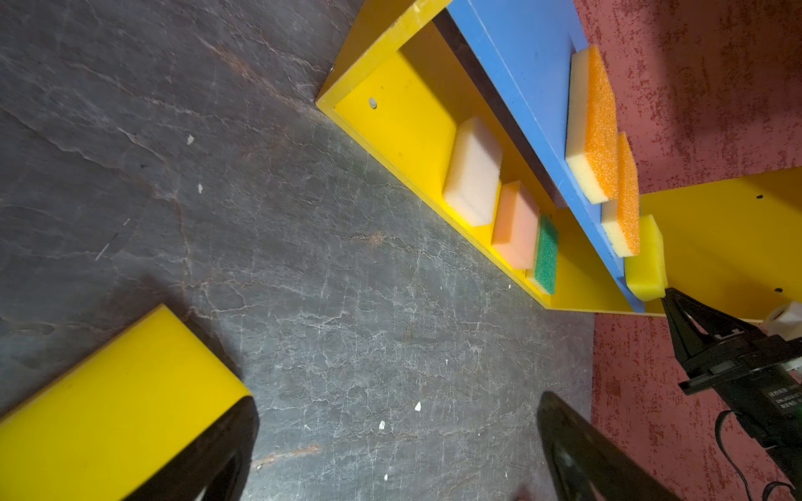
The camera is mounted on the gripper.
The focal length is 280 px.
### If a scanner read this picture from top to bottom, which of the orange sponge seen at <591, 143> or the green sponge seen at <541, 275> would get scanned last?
the green sponge

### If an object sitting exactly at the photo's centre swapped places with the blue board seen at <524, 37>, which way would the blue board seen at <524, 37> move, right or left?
left

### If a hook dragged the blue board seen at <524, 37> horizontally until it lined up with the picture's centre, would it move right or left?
left

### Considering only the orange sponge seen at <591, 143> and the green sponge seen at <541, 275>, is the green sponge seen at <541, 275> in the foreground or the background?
the background

